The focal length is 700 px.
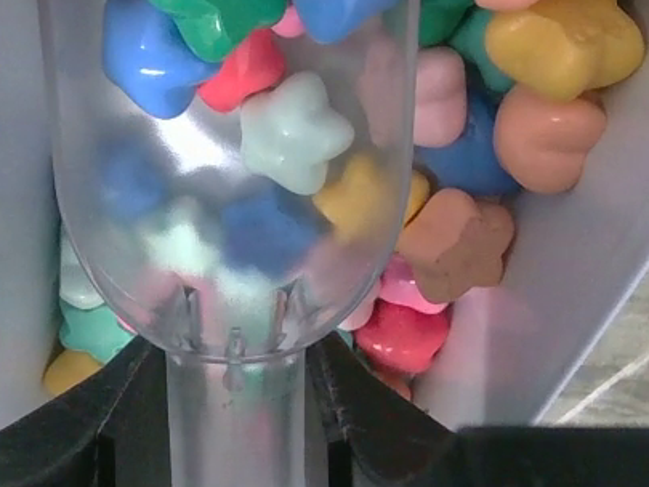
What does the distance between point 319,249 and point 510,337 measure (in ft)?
0.148

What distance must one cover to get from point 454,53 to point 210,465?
0.086 metres

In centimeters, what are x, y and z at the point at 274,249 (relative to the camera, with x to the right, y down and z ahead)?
(-0.8, 0.1, 11.4)

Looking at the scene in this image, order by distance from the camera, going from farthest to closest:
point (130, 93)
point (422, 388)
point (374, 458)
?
point (422, 388) > point (130, 93) > point (374, 458)

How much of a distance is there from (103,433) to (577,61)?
0.085 m

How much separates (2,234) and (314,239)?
0.197 feet

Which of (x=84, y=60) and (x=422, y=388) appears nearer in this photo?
(x=84, y=60)

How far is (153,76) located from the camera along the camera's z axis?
0.107m

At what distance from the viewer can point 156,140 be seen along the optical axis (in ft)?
0.361

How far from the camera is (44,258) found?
0.154 meters

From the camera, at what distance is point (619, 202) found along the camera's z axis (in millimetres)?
108

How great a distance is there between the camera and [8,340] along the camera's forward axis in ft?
0.466

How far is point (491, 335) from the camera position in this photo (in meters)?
0.147

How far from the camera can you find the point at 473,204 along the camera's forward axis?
0.465ft

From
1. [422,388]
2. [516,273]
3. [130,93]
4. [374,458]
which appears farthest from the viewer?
[422,388]

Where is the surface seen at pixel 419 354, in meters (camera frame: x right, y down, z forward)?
(0.022, 0.027, 0.169)

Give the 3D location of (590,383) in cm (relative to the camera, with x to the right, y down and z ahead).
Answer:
(7.2, 3.8, 19.4)

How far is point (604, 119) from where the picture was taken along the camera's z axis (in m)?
0.118

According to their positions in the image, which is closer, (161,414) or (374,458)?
(374,458)

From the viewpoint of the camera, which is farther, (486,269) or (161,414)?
(486,269)

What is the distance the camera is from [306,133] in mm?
111
